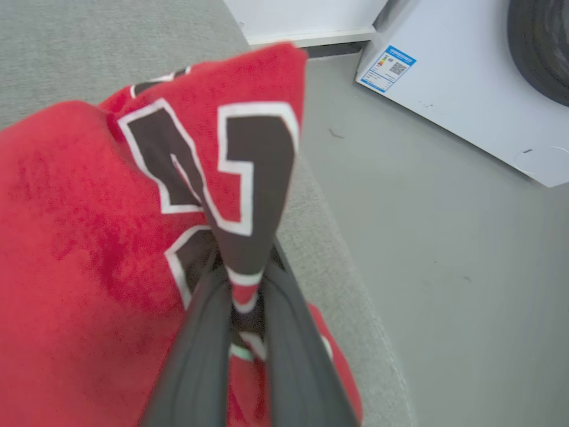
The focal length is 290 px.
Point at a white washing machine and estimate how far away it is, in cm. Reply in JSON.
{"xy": [504, 67], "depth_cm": 59.3}
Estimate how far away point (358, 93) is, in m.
0.869
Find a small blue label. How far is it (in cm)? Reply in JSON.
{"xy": [393, 63], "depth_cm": 69.1}
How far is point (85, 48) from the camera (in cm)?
19.0
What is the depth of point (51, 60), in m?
0.179
